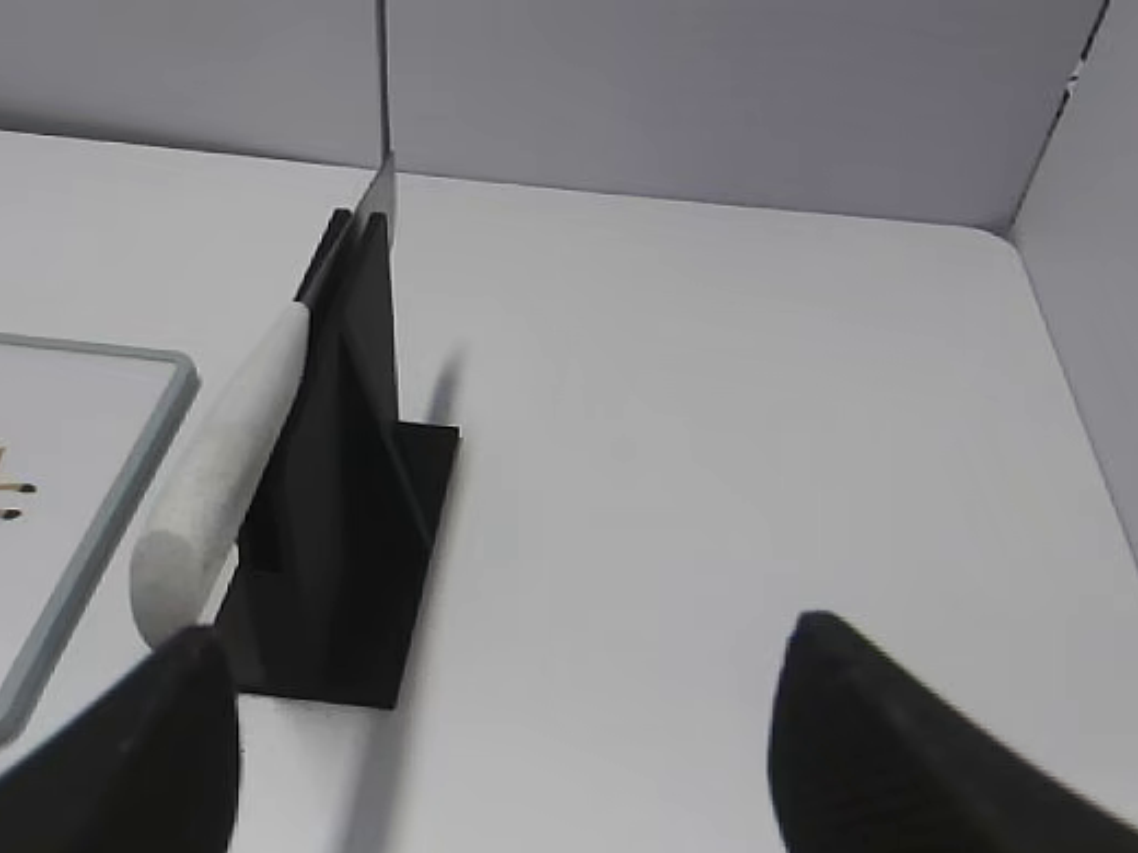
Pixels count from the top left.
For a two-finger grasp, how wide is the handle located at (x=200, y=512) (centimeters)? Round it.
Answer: My estimate is 2 centimeters.
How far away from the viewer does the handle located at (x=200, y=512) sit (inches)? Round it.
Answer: About 11 inches.
